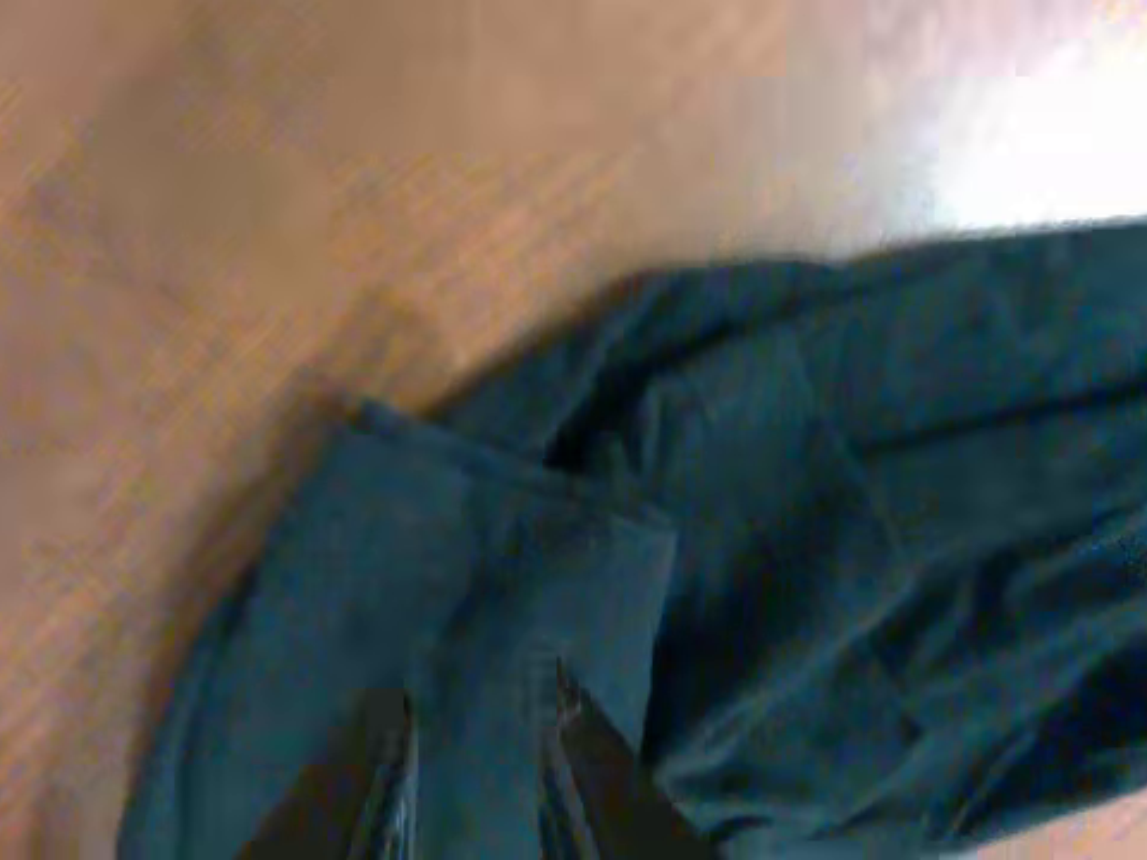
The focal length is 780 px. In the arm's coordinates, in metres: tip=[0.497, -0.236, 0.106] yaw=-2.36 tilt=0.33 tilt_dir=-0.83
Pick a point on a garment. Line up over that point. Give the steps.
Garment: at (844, 500)
Spot straight below the gripper: (473, 524)
Gap right in the picture ≈ 0.093 m
Gap up in the picture ≈ 0.005 m
Picture right, in the arm's axes = (cos(yaw), sin(yaw)) = (cos(-2.36), sin(-2.36)) = (-0.710, -0.704)
Picture up, in the arm's axes = (-sin(yaw), cos(yaw)) = (0.704, -0.710)
Move = gap right × picture right + gap up × picture up = 0.093 × (-0.710, -0.704) + 0.005 × (0.704, -0.710) = (-0.063, -0.069) m
Goal = tip + move = (0.497, -0.236) + (-0.063, -0.069) = (0.434, -0.305) m
Length of the move = √((-0.063)² + (-0.069)²) = 0.093 m
Lined up before the move (within 0.02 m)? 0.093 ≥ 0.02, so no
